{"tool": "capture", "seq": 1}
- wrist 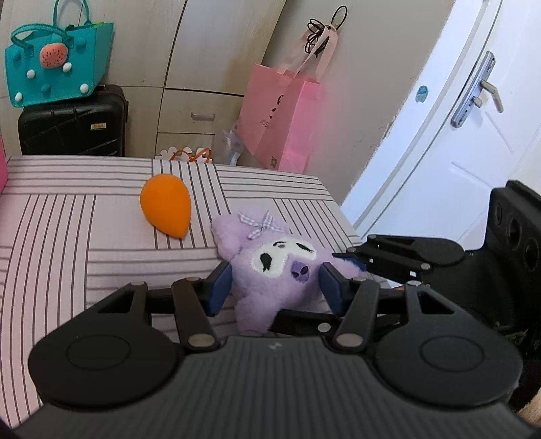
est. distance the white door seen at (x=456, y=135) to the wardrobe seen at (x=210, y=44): 816 mm
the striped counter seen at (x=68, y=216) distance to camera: 157 mm
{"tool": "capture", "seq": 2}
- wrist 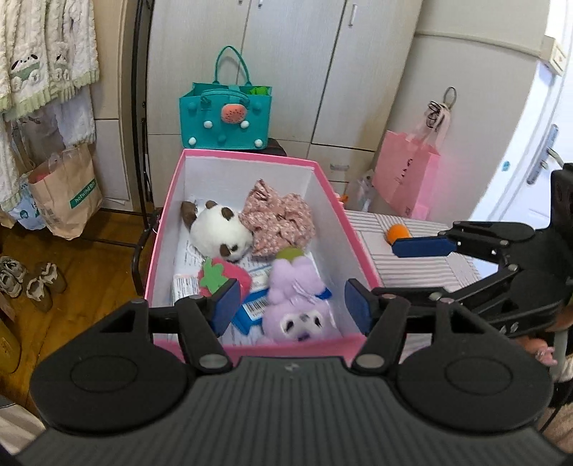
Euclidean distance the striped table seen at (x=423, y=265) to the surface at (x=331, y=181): 904 mm
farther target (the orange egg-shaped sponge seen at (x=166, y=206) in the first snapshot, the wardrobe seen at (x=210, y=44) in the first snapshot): the wardrobe
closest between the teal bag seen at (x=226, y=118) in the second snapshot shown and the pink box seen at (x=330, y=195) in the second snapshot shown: the pink box
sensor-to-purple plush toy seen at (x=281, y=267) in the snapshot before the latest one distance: 152 mm
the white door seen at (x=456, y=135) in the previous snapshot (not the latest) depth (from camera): 483 mm
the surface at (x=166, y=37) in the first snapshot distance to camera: 635 mm
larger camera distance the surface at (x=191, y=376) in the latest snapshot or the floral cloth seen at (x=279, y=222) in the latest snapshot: the floral cloth seen at (x=279, y=222) in the latest snapshot
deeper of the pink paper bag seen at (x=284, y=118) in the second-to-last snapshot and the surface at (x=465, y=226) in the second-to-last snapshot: the surface at (x=465, y=226) in the second-to-last snapshot
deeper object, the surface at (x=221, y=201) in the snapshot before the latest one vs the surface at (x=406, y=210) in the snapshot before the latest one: the surface at (x=406, y=210) in the snapshot before the latest one
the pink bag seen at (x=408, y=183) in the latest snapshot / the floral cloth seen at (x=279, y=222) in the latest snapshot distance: 702 mm
